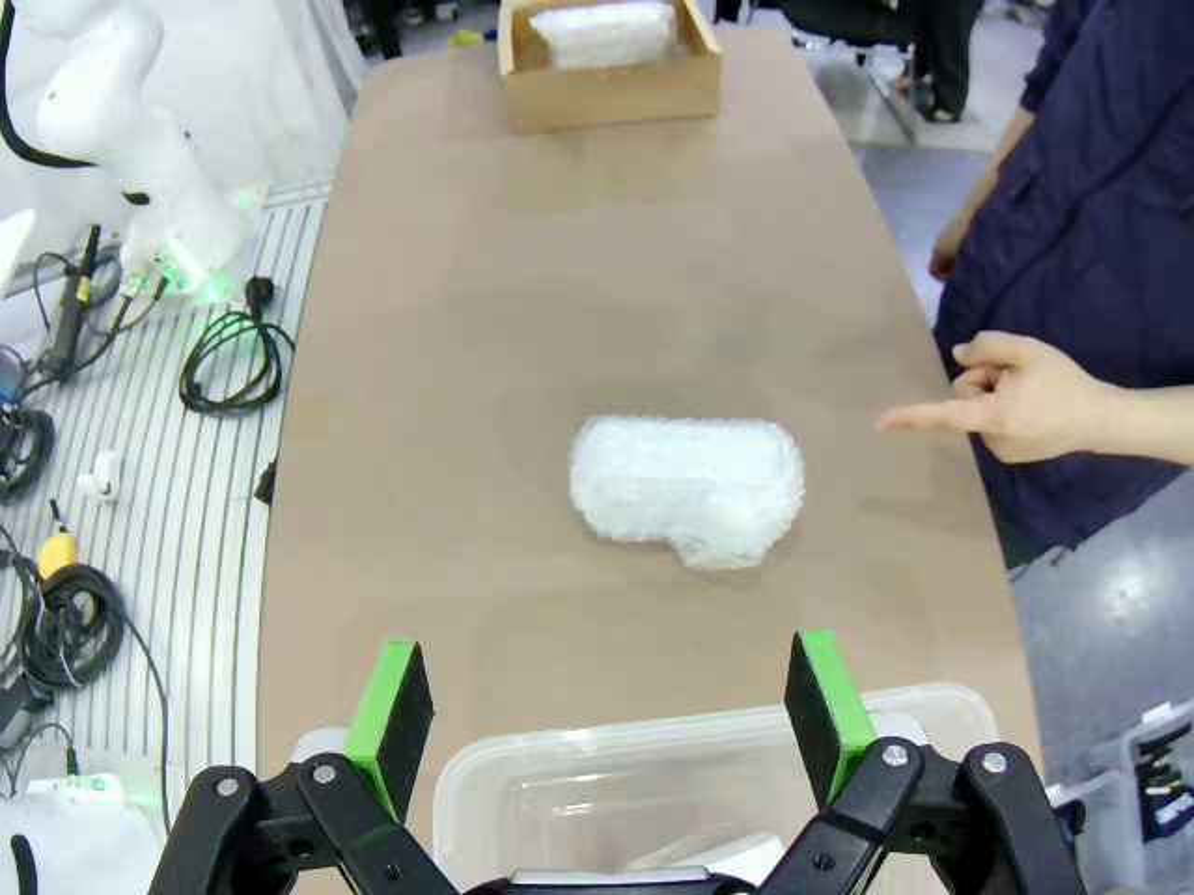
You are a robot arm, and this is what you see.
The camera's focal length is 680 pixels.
open gripper how much for the wrapped clock? Answer: 10.6 cm
Let me know the depth of the cardboard box. Answer: 67.1 cm
The wrapped clock — real length? Answer: 15.6 cm
The cardboard box seen at (607, 90) from the wrapped clock seen at (683, 489), distance? Answer: 48.8 cm
